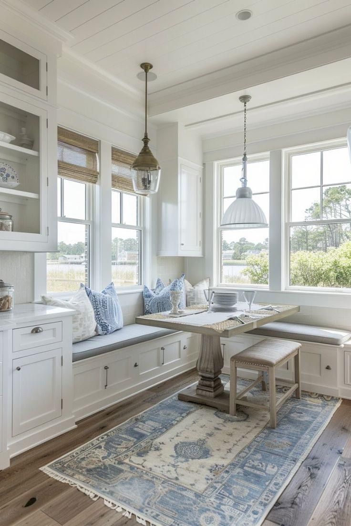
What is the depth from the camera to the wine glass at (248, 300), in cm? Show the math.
Edge pixels: (254, 291), (248, 310)
Actual size parallel to the image plane ≈ 19.3 cm
Size in the image = √((254 - 248)² + (310 - 291)²) = 20 px
Focal length ≈ 360 px
Depth = focal length × actual size / size in the image = 360 × 19.3 / 20 = 347.4 cm
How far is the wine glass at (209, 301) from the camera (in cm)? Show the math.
Edge pixels: (206, 289), (211, 309)
Actual size parallel to the image plane ≈ 20.2 cm
Size in the image = √((211 - 206)² + (309 - 289)²) = 21 px
Depth = focal length × actual size / size in the image = 360 × 20.2 / 21 = 346.3 cm
